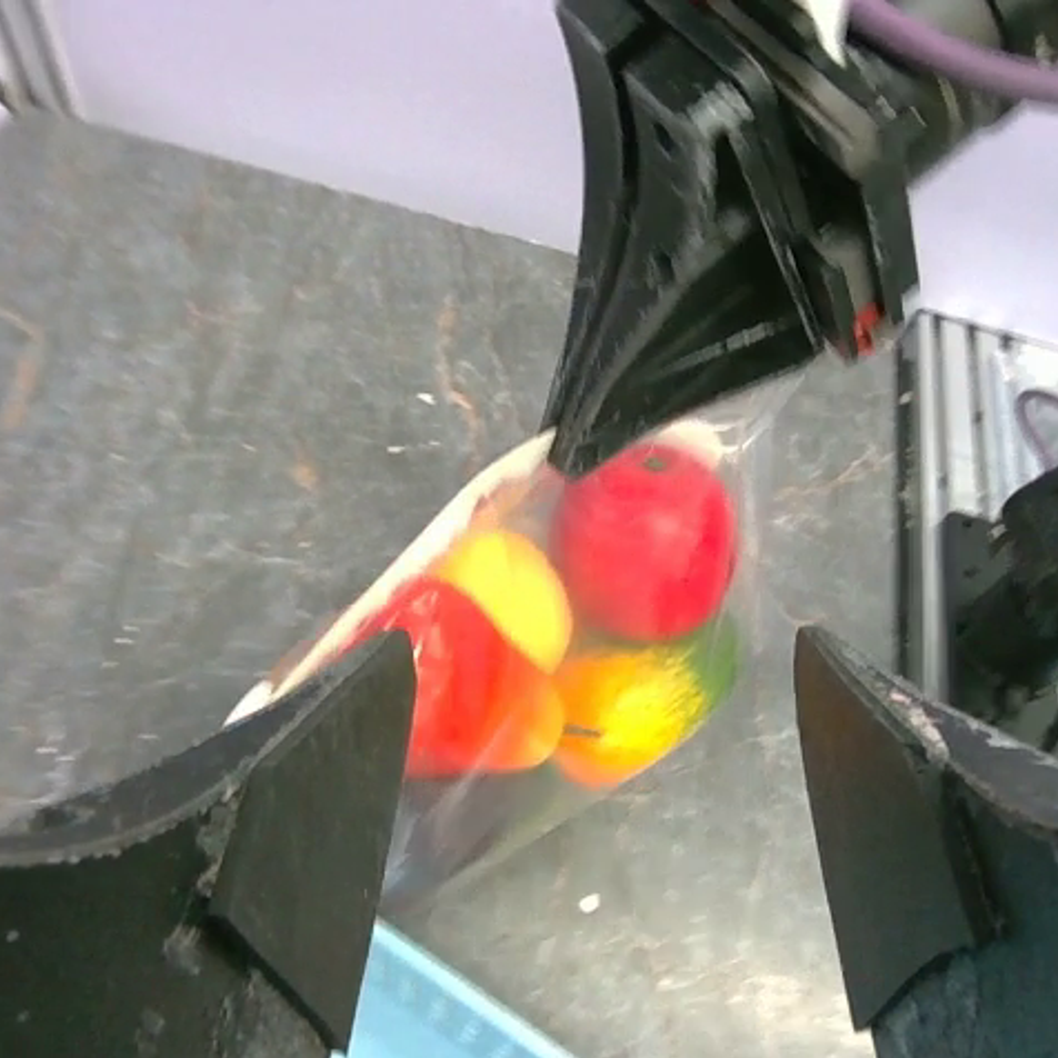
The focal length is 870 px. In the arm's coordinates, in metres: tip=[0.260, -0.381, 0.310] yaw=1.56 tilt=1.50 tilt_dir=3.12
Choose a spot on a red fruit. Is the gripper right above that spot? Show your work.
Red fruit: pixel (647, 527)
Where the gripper would land: (504, 957)
Error right in the image ~ 0.033 m
Error up in the image ~ 0.108 m
Image right, in the arm's axes = (cos(yaw), sin(yaw)) = (cos(1.56), sin(1.56)) = (0.011, 1.000)
Image up, in the arm's axes = (-sin(yaw), cos(yaw)) = (-1.000, 0.011)
Move = error right * image right + error up * image up = 0.033 * (0.011, 1.000) + 0.108 * (-1.000, 0.011) = (-0.108, 0.034) m
Goal = tip + move = (0.260, -0.381) + (-0.108, 0.034) = (0.152, -0.347) m
Distance to move = sqrt((-0.108)**2 + 0.034**2) = 0.113 m
Lined up (within 0.02 m)? 0.113 >= 0.02, so no
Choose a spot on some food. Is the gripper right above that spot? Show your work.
Food: pixel (632, 701)
Where the gripper would land: (504, 957)
Error right in the image ~ 0.035 m
Error up in the image ~ 0.065 m
Image right, in the arm's axes = (cos(yaw), sin(yaw)) = (cos(1.56), sin(1.56)) = (0.011, 1.000)
Image up, in the arm's axes = (-sin(yaw), cos(yaw)) = (-1.000, 0.011)
Move = error right * image right + error up * image up = 0.035 * (0.011, 1.000) + 0.065 * (-1.000, 0.011) = (-0.065, 0.036) m
Goal = tip + move = (0.260, -0.381) + (-0.065, 0.036) = (0.195, -0.345) m
Distance to move = sqrt((-0.065)**2 + 0.036**2) = 0.074 m
Lined up (within 0.02 m)? 0.074 >= 0.02, so no
